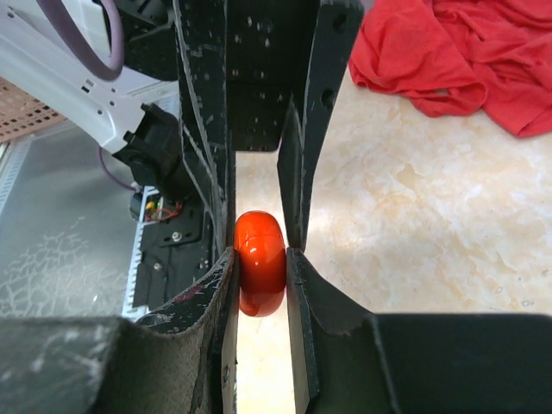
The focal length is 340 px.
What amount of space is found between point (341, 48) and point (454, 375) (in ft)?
0.49

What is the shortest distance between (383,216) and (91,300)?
0.43 metres

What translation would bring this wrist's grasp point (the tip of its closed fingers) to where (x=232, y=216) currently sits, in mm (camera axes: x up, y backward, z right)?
(17, -18, -18)

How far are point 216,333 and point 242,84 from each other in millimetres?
137

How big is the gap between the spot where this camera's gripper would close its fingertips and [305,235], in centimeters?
3.1

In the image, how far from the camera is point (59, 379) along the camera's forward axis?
2.9 centimetres

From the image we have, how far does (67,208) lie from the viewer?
0.61 m

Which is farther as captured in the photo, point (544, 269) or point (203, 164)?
point (544, 269)

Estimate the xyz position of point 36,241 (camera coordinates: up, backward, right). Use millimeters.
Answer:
(-55, -592, -424)

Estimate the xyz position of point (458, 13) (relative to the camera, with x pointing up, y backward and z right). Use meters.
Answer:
(0.285, -0.485, 0.265)

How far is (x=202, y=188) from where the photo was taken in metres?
0.20

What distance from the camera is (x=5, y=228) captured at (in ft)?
2.09

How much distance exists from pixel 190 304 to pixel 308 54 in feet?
0.40

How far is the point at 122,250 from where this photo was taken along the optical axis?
1.711ft

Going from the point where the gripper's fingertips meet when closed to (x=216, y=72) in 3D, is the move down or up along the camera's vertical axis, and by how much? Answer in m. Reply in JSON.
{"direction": "up", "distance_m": 0.080}

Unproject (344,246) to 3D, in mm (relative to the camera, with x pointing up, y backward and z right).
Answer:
(-45, -418, 85)

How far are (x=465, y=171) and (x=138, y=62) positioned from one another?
1.253 ft

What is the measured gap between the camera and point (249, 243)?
0.459 ft

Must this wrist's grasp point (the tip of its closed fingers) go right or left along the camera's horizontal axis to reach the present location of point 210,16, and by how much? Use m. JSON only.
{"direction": "left", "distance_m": 0.023}

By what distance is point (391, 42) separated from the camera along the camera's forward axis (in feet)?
1.59

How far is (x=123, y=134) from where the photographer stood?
403mm

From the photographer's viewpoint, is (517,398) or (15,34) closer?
(517,398)

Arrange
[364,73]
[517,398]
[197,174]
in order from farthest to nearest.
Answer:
[364,73]
[197,174]
[517,398]

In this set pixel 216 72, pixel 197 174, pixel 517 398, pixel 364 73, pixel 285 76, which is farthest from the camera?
pixel 364 73

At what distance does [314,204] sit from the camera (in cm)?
46.1

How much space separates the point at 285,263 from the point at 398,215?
0.31m

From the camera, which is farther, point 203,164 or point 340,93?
point 340,93
